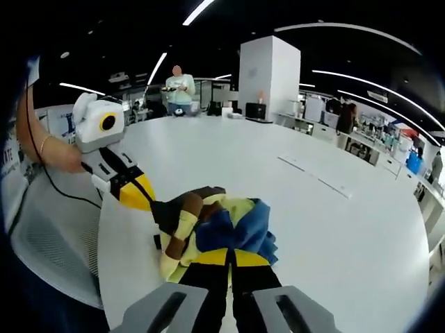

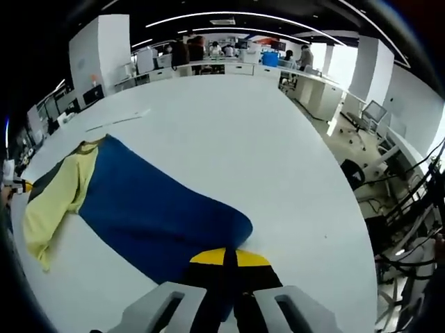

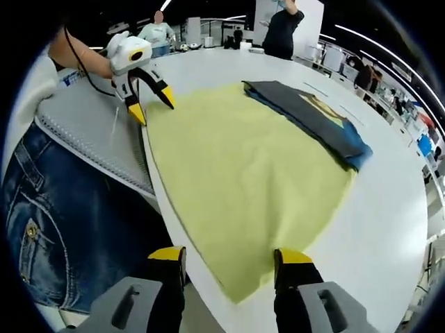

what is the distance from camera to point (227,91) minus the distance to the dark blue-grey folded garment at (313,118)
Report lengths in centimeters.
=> 4.7 centimeters
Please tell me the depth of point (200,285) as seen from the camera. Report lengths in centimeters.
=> 10.2 centimeters
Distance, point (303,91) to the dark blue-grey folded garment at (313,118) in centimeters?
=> 18.6 centimeters
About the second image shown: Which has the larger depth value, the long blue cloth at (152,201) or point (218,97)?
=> Point (218,97)
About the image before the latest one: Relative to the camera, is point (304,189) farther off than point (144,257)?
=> Yes
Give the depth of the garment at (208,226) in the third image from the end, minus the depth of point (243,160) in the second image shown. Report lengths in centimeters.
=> -4.6 centimeters
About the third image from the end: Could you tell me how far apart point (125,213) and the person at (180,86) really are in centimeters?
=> 196.1 centimeters
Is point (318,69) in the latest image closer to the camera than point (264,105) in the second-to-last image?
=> No
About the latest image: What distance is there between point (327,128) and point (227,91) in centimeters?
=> 22.6 centimeters
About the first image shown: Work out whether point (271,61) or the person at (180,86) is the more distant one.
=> Point (271,61)
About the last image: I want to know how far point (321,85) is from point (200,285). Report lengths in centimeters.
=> 76.4 centimeters
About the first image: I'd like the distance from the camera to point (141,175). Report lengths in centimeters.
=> 18.2 centimeters
